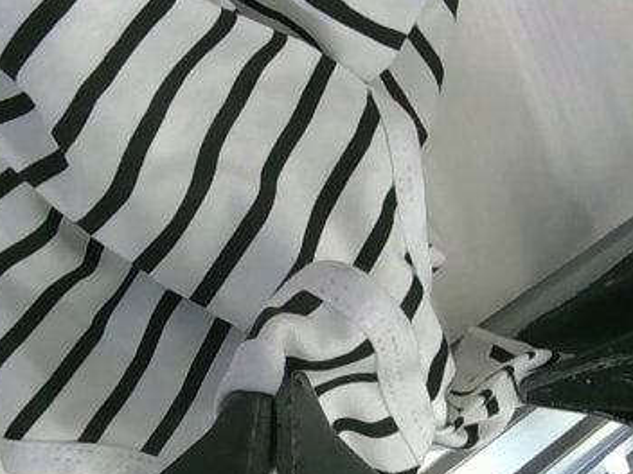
Q: Straight-line distance, the point at (490, 198) to the point at (124, 35), in cm? Roughly is fine.
A: about 18 centimetres
Q: Straight-line distance, the point at (606, 131) to the point at (374, 78), in cm? Roughly is fine.
A: about 15 centimetres
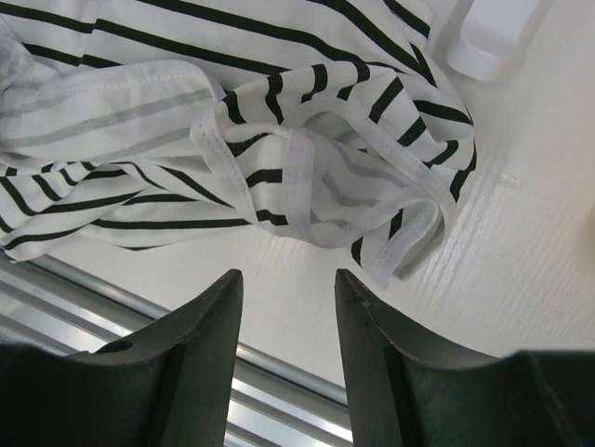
Q: Straight-line distance, the point at (133, 74) to the point at (310, 149), in cm? Roughly is fine.
A: about 10 centimetres
Q: Straight-line distance, the point at (412, 157) to the point at (269, 388), in cm? Roughly is fine.
A: about 20 centimetres
